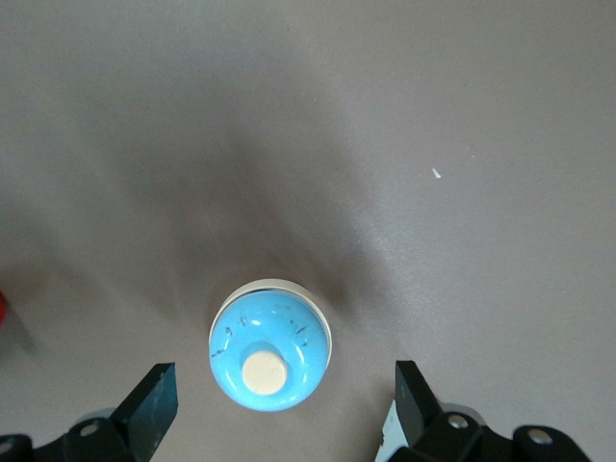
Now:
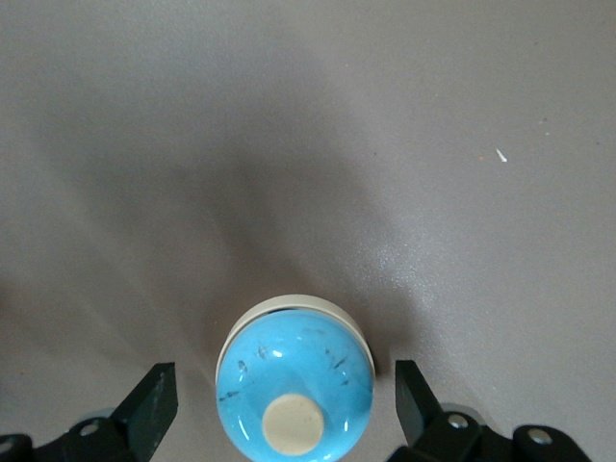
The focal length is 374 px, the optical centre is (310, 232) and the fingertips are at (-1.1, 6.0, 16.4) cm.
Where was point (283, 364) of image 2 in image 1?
[259, 330]
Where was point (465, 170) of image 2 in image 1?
[407, 184]
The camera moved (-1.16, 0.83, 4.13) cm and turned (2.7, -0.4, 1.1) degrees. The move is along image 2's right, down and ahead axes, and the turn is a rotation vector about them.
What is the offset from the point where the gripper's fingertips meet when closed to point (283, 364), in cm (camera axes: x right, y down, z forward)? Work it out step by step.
Match in image 1: (259, 330)
Lens distortion: small
Corrected for the turn = (259, 330) rotated by (-2.7, 0.4, -1.1) degrees = (263, 350)
Disparity in x = 263 - 283 = -20 px
Pixels from centre = 263 - 310 = -47 px
Depth = (focal length * move right - pixels from centre * move ahead) / disparity = (374 * (-1.16) - (-47) * 4.13) / (-20) = (-433.84 - (-194.11)) / (-20) = -239.73 / (-20) = 12.0 cm
Right of the camera = (x - centre x) * depth / focal length = (283 - 310) * 12.0 / 374 = -0.9 cm
Down from the camera = (y - centre y) * depth / focal length = (364 - 232) * 12.0 / 374 = 4.2 cm
From the fingertips = (right, down, depth) - fingertips = (-0.9, 4.2, 12.0) - (-1.1, 6.0, 16.4) = (0.2, -1.8, -4.4) cm
Would the fingertips close on that exact spot? no
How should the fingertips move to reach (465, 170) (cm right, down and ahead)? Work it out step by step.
Match in image 1: (407, 184)
Lens distortion: small
Corrected for the turn = (407, 184) rotated by (-2.7, 0.4, -1.1) degrees = (409, 200)
Disparity in x = 409 - 465 = -56 px
Pixels from centre = 409 - 310 = 99 px
Depth = (focal length * move right - pixels from centre * move ahead) / disparity = (374 * (-1.16) - 99 * 4.13) / (-56) = (-433.84 - 408.87) / (-56) = -842.71 / (-56) = 15.0 cm
Right of the camera = (x - centre x) * depth / focal length = (465 - 310) * 15.0 / 374 = 6.2 cm
Down from the camera = (y - centre y) * depth / focal length = (170 - 232) * 15.0 / 374 = -2.5 cm
From the fingertips = (right, down, depth) - fingertips = (6.2, -2.5, 15.0) - (-1.1, 6.0, 16.4) = (7.3, -8.5, -1.4) cm
Would the fingertips close on that exact spot? no
